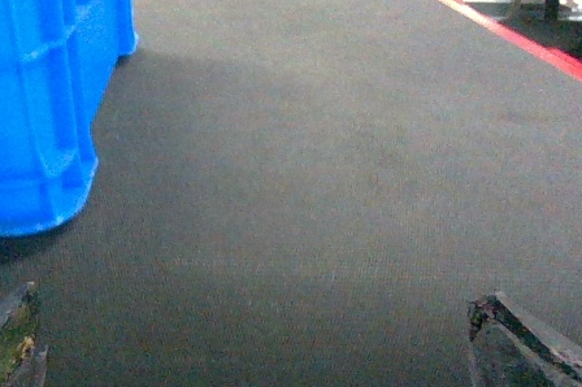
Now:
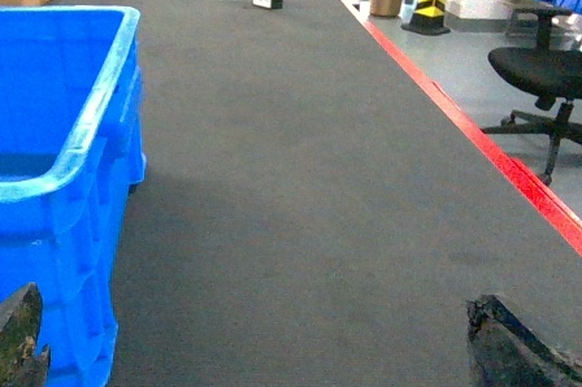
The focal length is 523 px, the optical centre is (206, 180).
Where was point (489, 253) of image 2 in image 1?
[538, 115]
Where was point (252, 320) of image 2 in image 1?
[263, 163]
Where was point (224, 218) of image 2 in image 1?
[226, 86]
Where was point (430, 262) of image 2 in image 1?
[471, 120]
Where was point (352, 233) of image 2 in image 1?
[376, 98]
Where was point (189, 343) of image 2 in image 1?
[185, 182]
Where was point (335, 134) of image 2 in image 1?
[349, 30]
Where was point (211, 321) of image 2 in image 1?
[212, 164]
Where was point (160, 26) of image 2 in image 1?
out of view
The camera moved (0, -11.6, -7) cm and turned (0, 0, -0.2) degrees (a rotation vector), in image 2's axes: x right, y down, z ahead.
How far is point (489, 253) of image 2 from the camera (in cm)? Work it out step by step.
Match in image 1: (538, 115)
Lens distortion: small
With the camera's turn undone = (538, 115) rotated by (0, 0, 0.2) degrees = (538, 116)
Parallax in y = 116 - 253 = -137 px
Pixels from centre = 116 - 180 = -64 px
Depth = (focal length × move down - pixels from centre × move ahead) / parallax = (523 × (-11.6) - (-64) × (-7)) / (-137) = (-6066.8 - 448) / (-137) = -6514.8 / (-137) = 47.6 cm
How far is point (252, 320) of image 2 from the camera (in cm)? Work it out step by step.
Match in image 1: (263, 163)
Lens distortion: small
With the camera's turn undone = (263, 163) rotated by (0, 0, 0.2) degrees = (263, 163)
Parallax in y = 163 - 320 = -157 px
Pixels from centre = 163 - 180 = -17 px
Depth = (focal length × move down - pixels from centre × move ahead) / parallax = (523 × (-11.6) - (-17) × (-7)) / (-157) = (-6066.8 - 119) / (-157) = -6185.8 / (-157) = 39.4 cm
